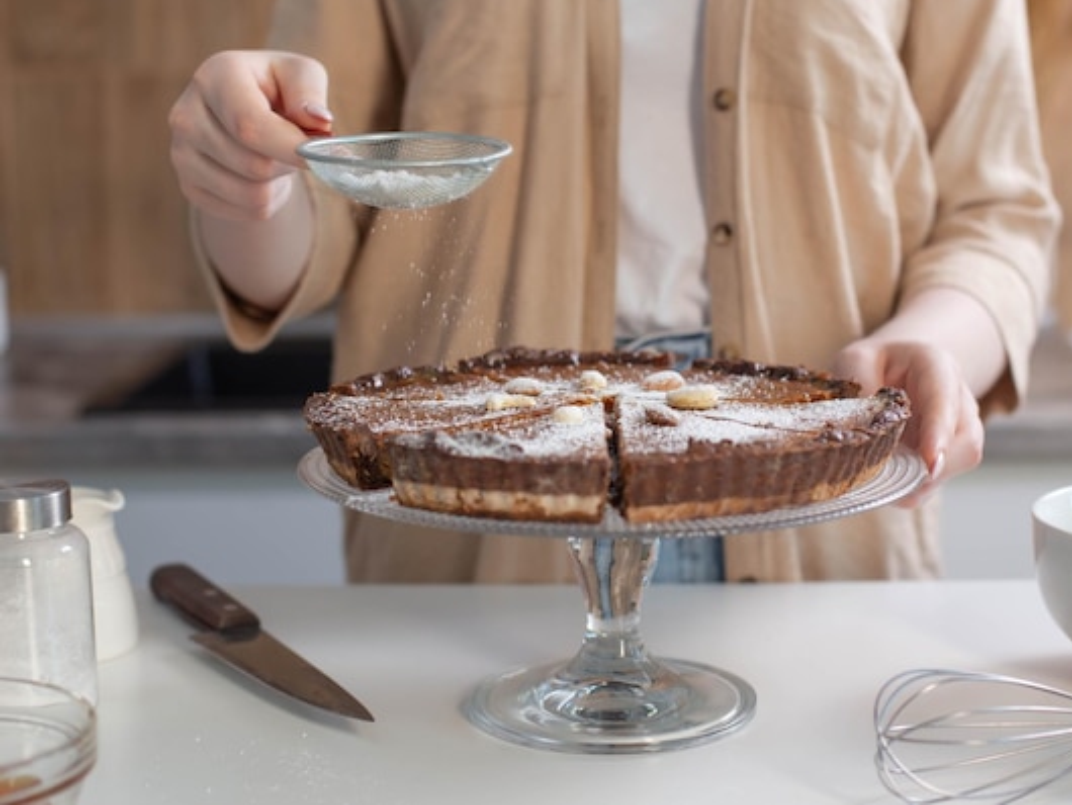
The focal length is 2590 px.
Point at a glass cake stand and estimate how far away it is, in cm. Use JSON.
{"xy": [609, 642], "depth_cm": 119.8}
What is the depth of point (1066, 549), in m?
1.18
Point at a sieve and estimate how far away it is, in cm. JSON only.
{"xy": [403, 166], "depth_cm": 118.5}
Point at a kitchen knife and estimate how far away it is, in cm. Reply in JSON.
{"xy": [247, 640], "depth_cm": 125.4}
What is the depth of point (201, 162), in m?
1.25
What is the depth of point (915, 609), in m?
1.32
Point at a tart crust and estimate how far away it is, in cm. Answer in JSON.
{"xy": [607, 433], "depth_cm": 117.2}
